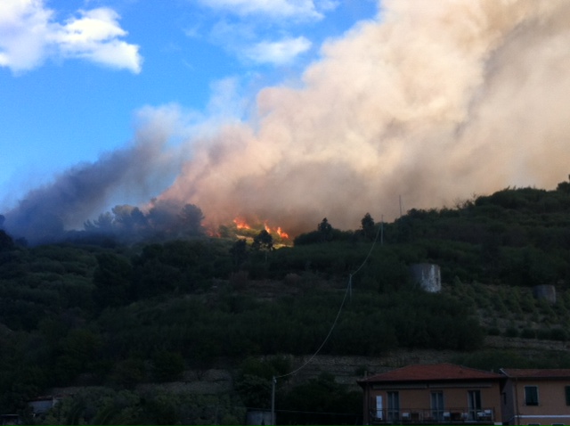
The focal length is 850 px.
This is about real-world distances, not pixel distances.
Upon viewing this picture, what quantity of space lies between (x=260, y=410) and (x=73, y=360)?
1423 centimetres

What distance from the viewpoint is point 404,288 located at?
6325 cm

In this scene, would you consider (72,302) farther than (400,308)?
Yes

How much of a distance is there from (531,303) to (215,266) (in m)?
26.0

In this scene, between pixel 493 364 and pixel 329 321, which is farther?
pixel 329 321

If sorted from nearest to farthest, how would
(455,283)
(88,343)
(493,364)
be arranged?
(493,364) → (88,343) → (455,283)

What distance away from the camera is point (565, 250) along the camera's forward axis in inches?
2926

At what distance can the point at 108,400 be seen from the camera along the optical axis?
146 feet

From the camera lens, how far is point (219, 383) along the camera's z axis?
5075 centimetres

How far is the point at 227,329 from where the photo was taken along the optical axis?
178 feet

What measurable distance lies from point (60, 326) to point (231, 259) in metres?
18.1

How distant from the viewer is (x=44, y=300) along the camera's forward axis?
7525 centimetres

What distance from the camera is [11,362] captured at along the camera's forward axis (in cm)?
5572

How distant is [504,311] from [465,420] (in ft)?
75.8

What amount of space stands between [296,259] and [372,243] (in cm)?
839

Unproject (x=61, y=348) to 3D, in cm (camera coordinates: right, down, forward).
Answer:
(-1432, 872, 5434)

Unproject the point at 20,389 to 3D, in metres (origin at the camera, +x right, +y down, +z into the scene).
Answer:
(-15.84, 10.57, 50.59)

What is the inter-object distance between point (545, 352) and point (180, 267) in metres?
32.7

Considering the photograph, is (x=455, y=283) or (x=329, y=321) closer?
(x=329, y=321)

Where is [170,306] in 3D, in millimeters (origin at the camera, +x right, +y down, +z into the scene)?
(-8374, 6810, 61938)

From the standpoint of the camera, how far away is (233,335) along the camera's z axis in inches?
2098

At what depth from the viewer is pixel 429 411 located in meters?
40.3

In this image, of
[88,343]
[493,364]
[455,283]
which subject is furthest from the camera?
[455,283]
